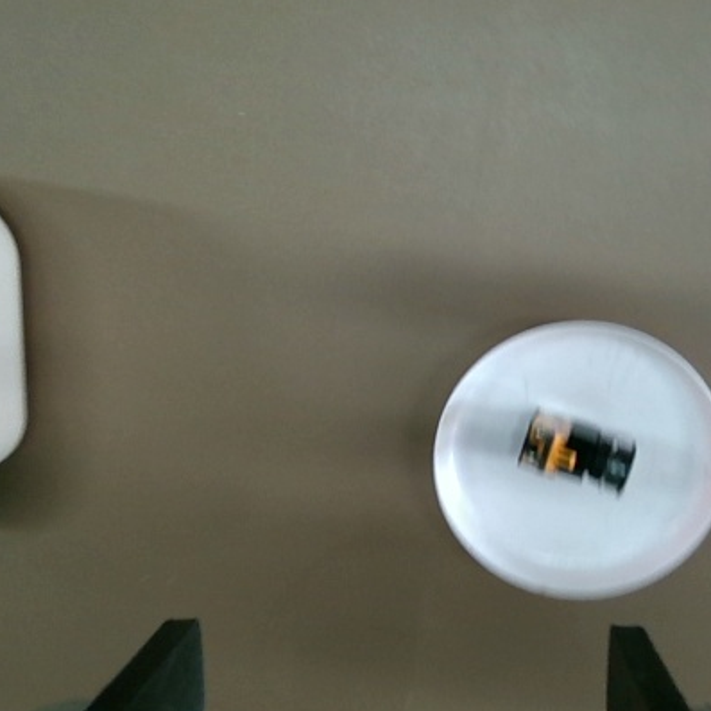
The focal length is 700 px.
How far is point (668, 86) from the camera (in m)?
0.394
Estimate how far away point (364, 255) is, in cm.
44.1
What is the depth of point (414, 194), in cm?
42.7
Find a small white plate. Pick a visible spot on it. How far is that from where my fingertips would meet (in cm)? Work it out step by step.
Where the fingertips would meet: pixel (411, 642), depth: about 16.4 cm
Small white plate: pixel (563, 538), depth: about 47.3 cm
Forward = object depth - fingertip depth = 47.3 - 16.4 = 30.9 cm
Right of the fingertips: about 8.3 cm
Down from the fingertips: about 4.1 cm
Straight-line distance = sqrt(forward^2 + right^2 + down^2) = sqrt(30.9^2 + 8.3^2 + 4.1^2) = 32.3 cm
